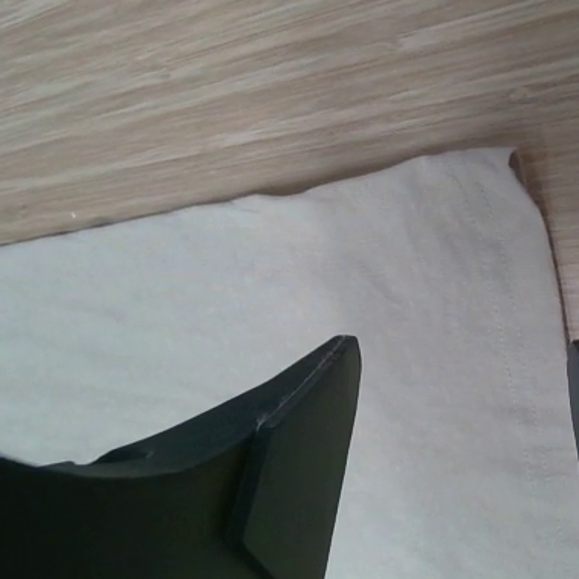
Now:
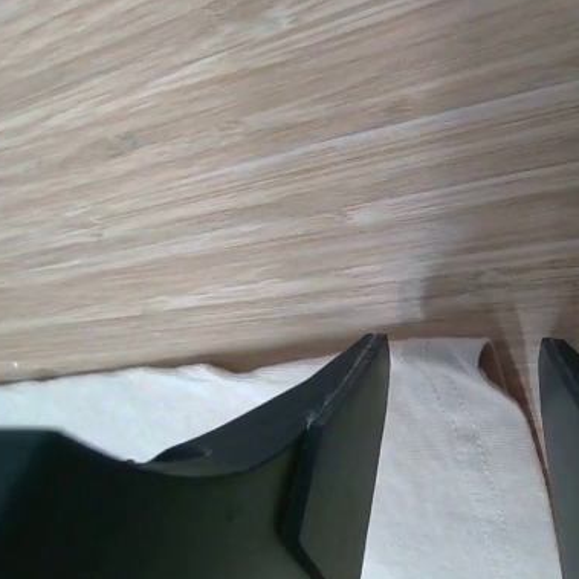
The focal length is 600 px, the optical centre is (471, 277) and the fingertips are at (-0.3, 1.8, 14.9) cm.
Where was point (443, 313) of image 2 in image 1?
[478, 131]
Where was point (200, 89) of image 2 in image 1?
out of view
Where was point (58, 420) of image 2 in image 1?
[110, 268]
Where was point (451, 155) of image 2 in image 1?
out of view
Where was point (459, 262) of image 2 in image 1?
[494, 81]
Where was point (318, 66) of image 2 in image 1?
out of view
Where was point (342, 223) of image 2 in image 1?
[393, 51]
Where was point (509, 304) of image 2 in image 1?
[536, 119]
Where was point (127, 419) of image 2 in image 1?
[177, 259]
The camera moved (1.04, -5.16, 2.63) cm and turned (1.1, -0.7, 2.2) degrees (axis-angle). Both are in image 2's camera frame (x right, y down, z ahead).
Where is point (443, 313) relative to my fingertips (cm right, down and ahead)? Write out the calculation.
In image 1: (478, 131)
Lens distortion: small
With the camera's turn undone = (478, 131) rotated by (-1.1, 0.7, -2.2) degrees = (480, 143)
Disparity in y = 143 − 313 = -170 px
Pixels from centre = 143 − 277 = -134 px
Depth = (focal length × move down − pixels from centre × move ahead) / disparity = (600 × (-5.16) − (-134) × 2.63) / (-170) = (-3096 − (-352.42)) / (-170) = -2743.58 / (-170) = 16.1 cm
Right of the camera = (x − centre x) × depth / focal length = (443 − 471) × 16.1 / 600 = -0.8 cm
Down from the camera = (y − centre y) × depth / focal length = (313 − 277) × 16.1 / 600 = 1.0 cm
Offset = (right, down, depth) − fingertips = (-0.8, 1.0, 16.1) − (-0.3, 1.8, 14.9) = (-0.5, -0.8, 1.2) cm
Between the fingers? maybe
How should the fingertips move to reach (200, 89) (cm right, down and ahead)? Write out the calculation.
In image 1: out of view, so can't triangulate
Estimated depth ≈ 16.0 cm
Right of the camera = (x − centre x) × depth / focal length = (200 − 471) × 16.0 / 600 = -7.2 cm
Down from the camera = (y − centre y) × depth / focal length = (89 − 277) × 16.0 / 600 = -5.0 cm
Offset = (right, down, depth) − fingertips = (-7.2, -5.0, 16.0) − (-0.3, 1.8, 14.9) = (-6.9, -6.8, 1.1) cm
Between the fingers? no
